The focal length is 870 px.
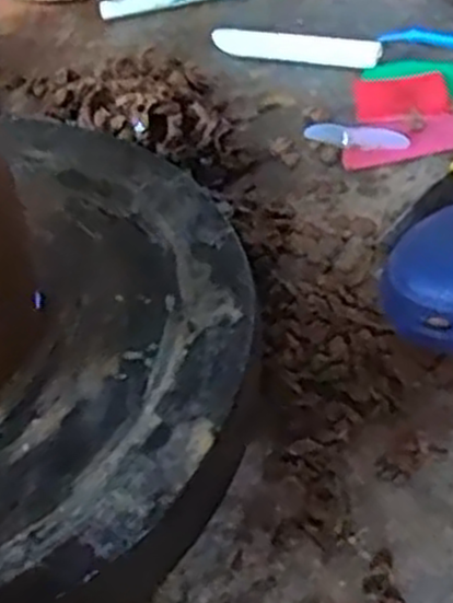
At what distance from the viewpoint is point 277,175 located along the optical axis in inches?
25.21

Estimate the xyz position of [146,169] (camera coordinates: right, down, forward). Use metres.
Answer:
(-0.046, -0.076, 0.497)

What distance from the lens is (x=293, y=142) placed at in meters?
0.661

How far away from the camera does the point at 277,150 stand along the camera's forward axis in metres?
0.657

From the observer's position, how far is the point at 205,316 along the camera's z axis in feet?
1.375

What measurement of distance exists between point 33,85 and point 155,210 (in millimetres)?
322

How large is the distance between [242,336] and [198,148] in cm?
25.7

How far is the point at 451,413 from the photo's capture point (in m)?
0.483

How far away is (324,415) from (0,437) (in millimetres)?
184

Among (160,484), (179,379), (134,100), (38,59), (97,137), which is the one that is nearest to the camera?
(160,484)

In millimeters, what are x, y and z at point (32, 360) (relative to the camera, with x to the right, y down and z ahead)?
(-90, 27, 406)

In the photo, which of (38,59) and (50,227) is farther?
(38,59)

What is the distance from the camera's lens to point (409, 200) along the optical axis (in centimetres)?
61.5

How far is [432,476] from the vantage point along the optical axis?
1.501 ft

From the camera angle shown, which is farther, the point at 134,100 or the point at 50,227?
the point at 134,100

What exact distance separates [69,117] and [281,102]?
16.9 centimetres

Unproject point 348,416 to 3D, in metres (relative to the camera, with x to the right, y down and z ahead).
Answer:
(0.068, 0.064, 0.483)

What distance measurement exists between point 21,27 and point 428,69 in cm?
37.7

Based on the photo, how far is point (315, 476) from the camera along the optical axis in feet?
1.514

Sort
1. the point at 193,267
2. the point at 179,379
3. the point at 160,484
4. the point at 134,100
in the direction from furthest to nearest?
the point at 134,100, the point at 193,267, the point at 179,379, the point at 160,484

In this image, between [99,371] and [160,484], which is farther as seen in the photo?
[99,371]

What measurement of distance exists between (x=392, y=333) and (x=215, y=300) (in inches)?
5.49

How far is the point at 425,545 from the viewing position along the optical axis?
43.1 centimetres
